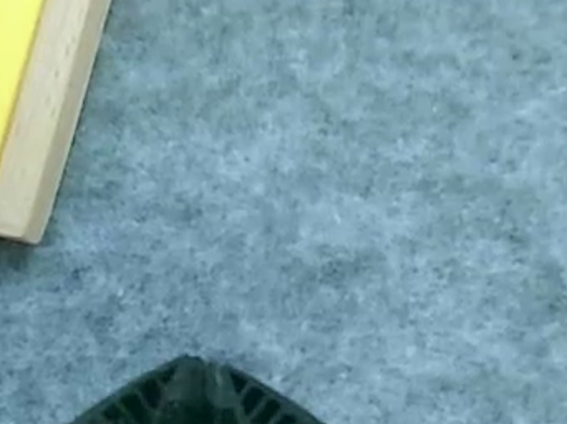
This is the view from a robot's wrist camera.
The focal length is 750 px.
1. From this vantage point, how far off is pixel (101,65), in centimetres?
15
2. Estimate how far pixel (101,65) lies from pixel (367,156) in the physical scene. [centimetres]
6
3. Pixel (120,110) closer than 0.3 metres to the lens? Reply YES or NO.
YES.
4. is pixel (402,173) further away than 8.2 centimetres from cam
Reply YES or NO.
YES.
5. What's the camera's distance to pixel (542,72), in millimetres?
143
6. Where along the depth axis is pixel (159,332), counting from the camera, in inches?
6
